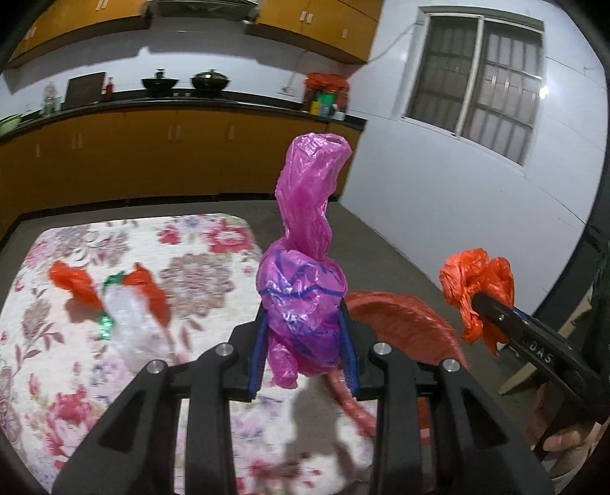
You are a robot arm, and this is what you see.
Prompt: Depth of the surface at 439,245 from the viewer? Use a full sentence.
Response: The distance between the lens and the surface at 439,245 is 1.43 metres.

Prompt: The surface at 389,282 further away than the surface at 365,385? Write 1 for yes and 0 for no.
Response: 1

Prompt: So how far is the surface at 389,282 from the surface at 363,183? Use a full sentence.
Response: Going straight from the surface at 389,282 to the surface at 363,183 covers 1.02 metres.

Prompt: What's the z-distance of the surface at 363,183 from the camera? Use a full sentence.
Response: The distance between the lens and the surface at 363,183 is 2.02 metres.

